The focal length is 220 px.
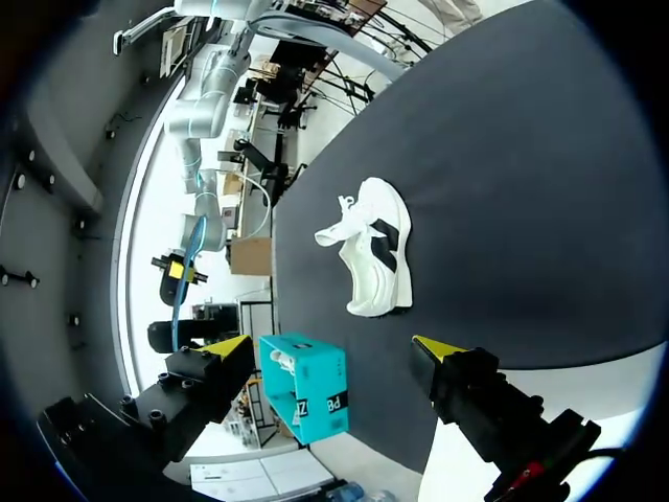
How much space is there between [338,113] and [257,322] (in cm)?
318.0

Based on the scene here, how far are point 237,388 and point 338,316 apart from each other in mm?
557

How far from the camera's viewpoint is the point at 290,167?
334.8 cm

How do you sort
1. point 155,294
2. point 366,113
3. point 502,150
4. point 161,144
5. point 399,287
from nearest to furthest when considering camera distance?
point 502,150 < point 399,287 < point 366,113 < point 155,294 < point 161,144

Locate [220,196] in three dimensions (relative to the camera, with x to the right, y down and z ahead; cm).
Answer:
(-183.4, -98.6, 318.3)

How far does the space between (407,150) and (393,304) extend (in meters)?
0.326

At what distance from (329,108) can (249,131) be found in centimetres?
189.6

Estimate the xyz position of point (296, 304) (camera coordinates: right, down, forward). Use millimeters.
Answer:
(-149, 200, 892)

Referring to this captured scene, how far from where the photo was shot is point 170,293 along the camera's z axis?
37.8cm

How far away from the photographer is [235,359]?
83 millimetres

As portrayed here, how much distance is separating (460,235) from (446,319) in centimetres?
14.5

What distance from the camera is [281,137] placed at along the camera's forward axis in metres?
3.937

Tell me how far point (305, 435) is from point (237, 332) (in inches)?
96.90

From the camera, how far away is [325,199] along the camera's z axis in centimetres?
71.8

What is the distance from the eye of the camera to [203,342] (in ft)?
7.632

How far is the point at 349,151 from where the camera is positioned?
1.999ft

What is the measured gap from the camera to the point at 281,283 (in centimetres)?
106.3

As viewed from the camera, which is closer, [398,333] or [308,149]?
[398,333]

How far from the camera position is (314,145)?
267.1cm

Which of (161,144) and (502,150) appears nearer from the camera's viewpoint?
(502,150)

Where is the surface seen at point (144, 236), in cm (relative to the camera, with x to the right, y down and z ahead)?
(-287.6, -30.1, 246.9)

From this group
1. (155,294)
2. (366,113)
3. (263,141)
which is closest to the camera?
(366,113)

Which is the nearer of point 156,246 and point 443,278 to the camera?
point 443,278
